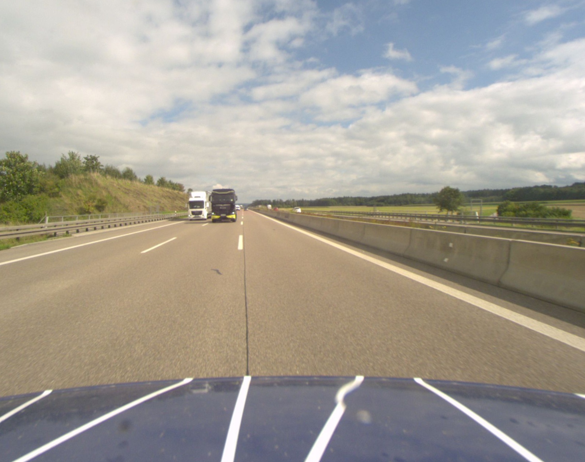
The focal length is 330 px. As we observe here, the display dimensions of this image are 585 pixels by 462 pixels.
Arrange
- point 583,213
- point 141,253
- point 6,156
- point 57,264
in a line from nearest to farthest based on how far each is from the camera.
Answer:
point 57,264 < point 141,253 < point 6,156 < point 583,213

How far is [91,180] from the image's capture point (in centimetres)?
4805

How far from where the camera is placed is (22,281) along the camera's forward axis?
295 inches

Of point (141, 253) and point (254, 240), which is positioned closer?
point (141, 253)

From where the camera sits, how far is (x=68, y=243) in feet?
52.6

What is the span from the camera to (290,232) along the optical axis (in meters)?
20.1

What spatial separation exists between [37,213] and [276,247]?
134ft

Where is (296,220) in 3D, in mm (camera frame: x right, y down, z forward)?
(165, -941, 29558)

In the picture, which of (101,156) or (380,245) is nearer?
(380,245)

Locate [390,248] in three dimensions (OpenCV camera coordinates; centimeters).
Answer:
(295, 52, 1086)

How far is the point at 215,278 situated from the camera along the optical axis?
780 centimetres

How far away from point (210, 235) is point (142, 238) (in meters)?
3.87

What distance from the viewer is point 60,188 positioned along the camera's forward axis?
45.6m

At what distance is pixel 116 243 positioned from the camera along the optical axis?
15.6m

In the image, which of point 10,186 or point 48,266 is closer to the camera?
point 48,266

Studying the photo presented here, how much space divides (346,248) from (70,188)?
4890cm

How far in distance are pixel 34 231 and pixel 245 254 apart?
40.9 feet

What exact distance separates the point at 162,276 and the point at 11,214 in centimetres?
4299

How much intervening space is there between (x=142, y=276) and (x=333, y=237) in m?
10.6

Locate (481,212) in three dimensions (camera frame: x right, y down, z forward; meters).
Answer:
(19.77, -2.03, 38.36)

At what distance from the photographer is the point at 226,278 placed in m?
7.81

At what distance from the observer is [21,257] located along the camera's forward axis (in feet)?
37.8

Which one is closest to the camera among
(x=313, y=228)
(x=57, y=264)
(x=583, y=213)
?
(x=57, y=264)
